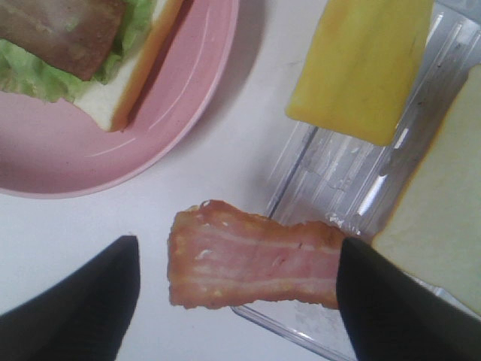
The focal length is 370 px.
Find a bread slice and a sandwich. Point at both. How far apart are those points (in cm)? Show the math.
Bread slice: pixel (107, 103), depth ≈ 19.3 cm
Sandwich: pixel (86, 53), depth ≈ 17.8 cm
Offset in the image plane ≈ 2.2 cm
Depth offset = 19.3 - 17.8 = 1.5 cm
Straight-line distance = √(offset in the image plane² + depth offset²) = √(2.2² + 1.5²) = 2.7 cm
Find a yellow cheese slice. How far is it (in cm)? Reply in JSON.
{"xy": [366, 50], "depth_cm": 15.8}
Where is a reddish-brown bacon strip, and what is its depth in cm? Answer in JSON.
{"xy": [233, 257], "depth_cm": 16.2}
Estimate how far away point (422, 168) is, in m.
0.189
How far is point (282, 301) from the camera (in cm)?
23.5
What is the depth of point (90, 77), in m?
0.181
